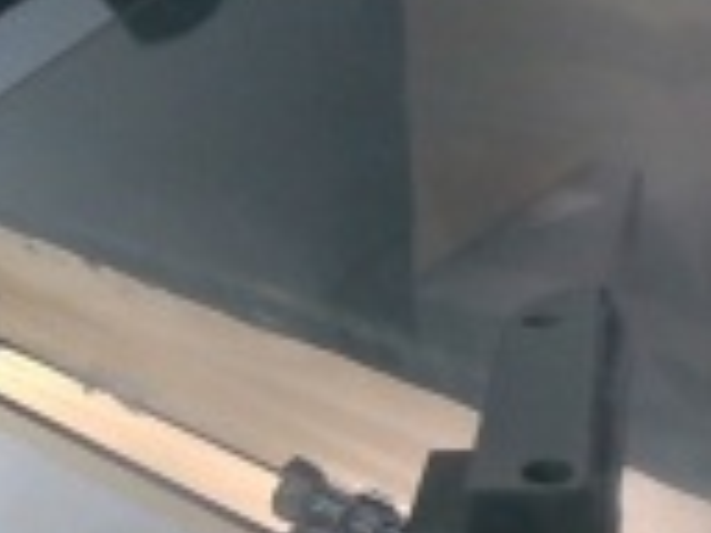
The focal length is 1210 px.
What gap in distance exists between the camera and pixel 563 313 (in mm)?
97

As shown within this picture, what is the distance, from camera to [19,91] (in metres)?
0.198

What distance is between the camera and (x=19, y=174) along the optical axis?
208mm

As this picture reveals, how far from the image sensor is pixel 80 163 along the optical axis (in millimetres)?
195

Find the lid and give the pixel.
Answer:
(569, 69)
